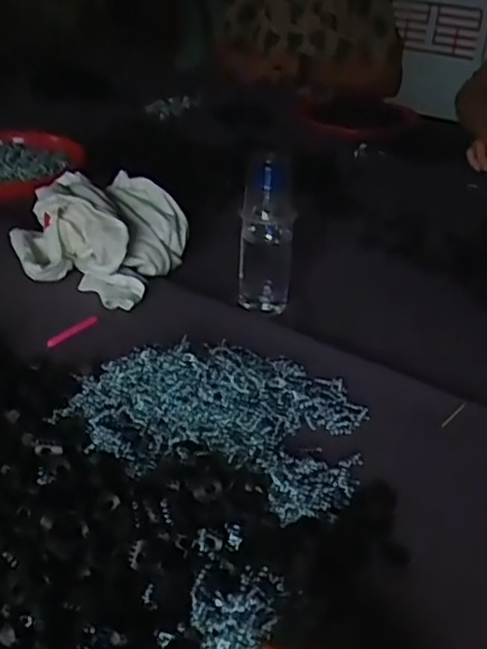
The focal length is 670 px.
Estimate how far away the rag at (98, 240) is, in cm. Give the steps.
Edge pixels: (8, 235), (188, 235)
Actual size ≈ 21.7 cm
Size in the image = 188 − 8 = 180 px
Distance from the camera = focal length × actual size ÷ size in the image = 670 × 21.7 ÷ 180 = 80.8 cm
